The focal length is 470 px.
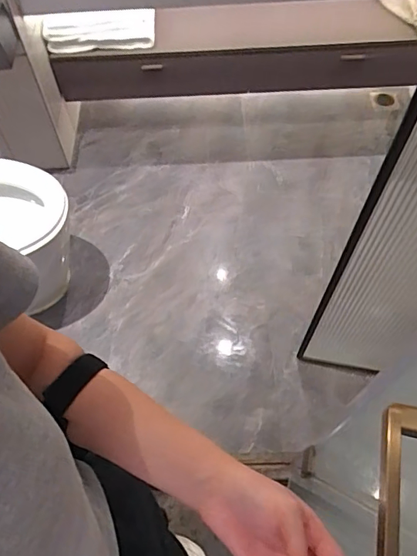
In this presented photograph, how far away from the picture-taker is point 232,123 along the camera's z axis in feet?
6.802

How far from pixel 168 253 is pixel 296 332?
1.863ft

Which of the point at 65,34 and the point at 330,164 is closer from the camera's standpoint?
the point at 65,34

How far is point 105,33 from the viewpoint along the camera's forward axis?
5.508 feet

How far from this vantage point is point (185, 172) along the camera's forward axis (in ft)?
6.357

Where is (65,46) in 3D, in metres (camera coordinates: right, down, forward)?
(-0.547, -0.884, 1.739)

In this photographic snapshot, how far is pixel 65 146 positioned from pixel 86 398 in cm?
175.0

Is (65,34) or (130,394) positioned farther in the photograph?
(65,34)

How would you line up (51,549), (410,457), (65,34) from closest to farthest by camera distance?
(51,549) → (410,457) → (65,34)

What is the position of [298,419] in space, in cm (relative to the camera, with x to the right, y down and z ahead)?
(26.5, 41.9, 142.2)

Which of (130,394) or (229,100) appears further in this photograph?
(229,100)

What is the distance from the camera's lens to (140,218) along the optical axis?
6.034 feet

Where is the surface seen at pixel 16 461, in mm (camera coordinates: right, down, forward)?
(-93, 89, 227)

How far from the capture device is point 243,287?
5.729 feet

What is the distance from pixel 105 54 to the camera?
177.0 centimetres

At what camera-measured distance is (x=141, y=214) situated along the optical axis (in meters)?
1.851

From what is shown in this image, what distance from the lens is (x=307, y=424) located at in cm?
141.6

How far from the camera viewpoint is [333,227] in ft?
5.803

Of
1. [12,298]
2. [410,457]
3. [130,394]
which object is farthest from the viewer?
[410,457]

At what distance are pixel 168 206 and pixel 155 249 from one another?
196 millimetres

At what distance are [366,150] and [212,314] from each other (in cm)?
106.4

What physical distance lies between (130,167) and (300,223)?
0.772 metres

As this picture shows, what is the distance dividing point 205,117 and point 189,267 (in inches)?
32.10
